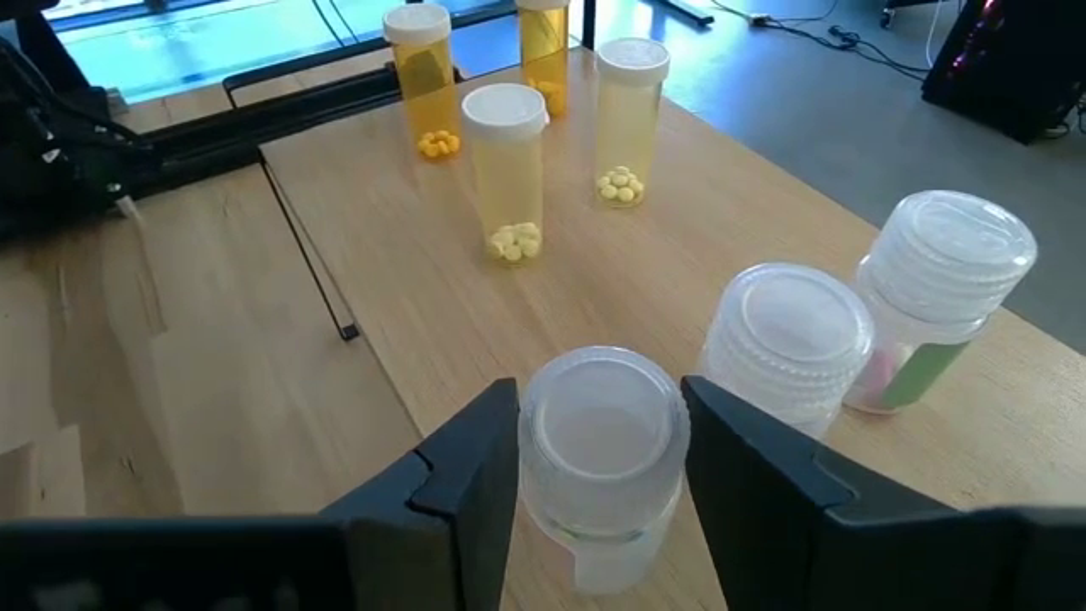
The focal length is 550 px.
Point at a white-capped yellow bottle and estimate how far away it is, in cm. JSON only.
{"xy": [632, 58], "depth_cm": 19.2}
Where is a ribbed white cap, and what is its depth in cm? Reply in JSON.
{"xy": [952, 257], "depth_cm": 13.3}
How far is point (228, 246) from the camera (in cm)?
43.0
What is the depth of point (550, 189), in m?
0.239
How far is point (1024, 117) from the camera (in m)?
2.038
